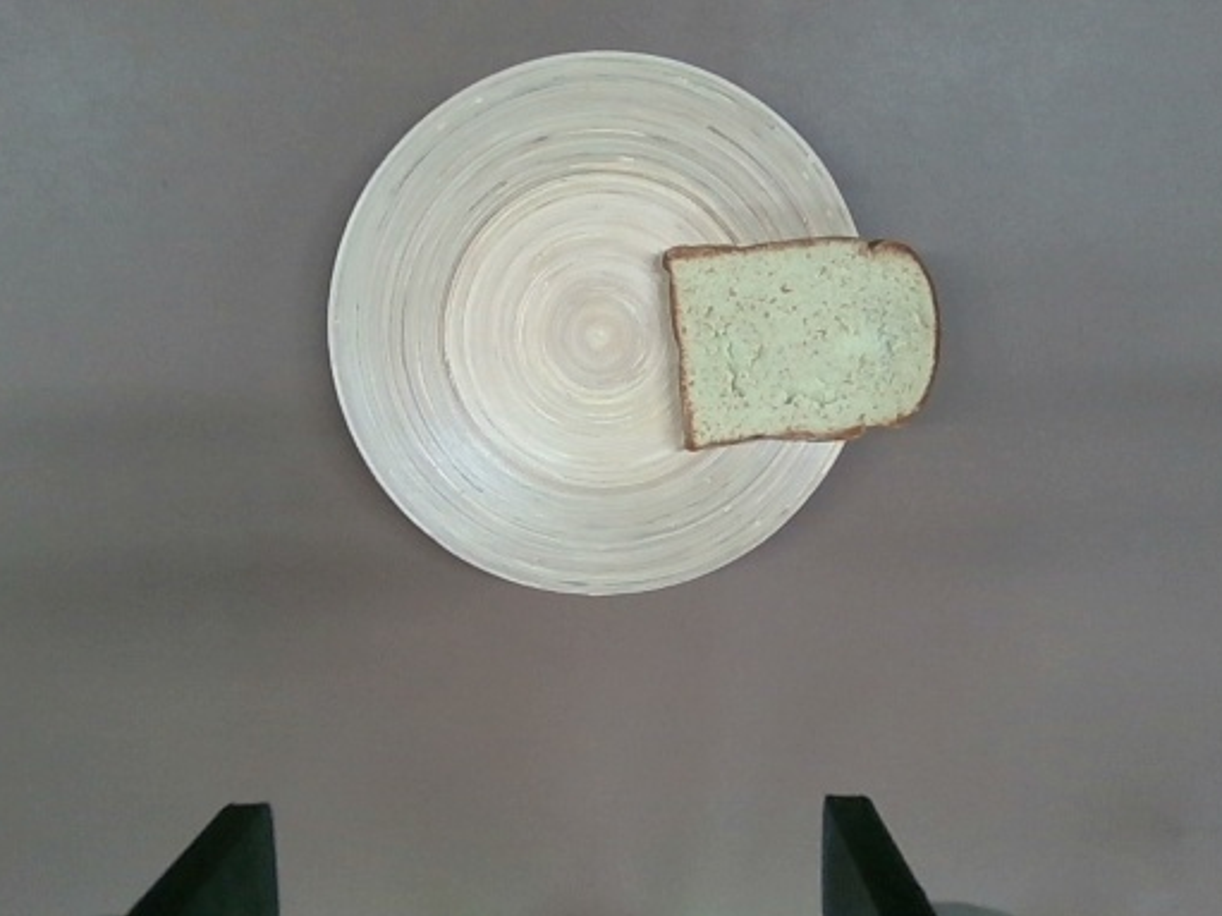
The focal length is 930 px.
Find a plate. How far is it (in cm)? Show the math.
Pixel: (500, 336)
Opposite edges: (570, 592), (606, 53)
Size in the image = √((606 - 570)² + (592 - 53)²) = 540 px
Real size ≈ 30.2 cm
Distance from the camera = focal length × real size / size in the image = 930 × 30.2 / 540 = 52.0 cm
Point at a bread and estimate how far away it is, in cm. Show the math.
Pixel: (809, 338)
Opposite edges: (681, 348), (936, 332)
Size in the image = √((936 - 681)² + (348 - 332)²) = 256 px
Real size ≈ 13.8 cm
Distance from the camera = focal length × real size / size in the image = 930 × 13.8 / 256 = 50.1 cm
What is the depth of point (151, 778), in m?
0.610
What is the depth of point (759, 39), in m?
0.515
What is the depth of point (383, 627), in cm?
59.3
